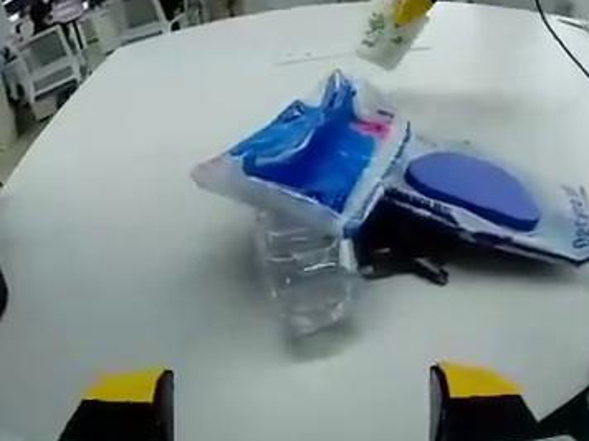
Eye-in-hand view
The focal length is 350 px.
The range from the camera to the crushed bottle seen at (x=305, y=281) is 7 in.
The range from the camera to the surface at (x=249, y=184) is 6 in.
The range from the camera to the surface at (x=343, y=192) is 7 in.
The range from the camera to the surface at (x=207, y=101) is 18 in.
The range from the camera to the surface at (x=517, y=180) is 10 in.
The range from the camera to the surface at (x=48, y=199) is 13 in.
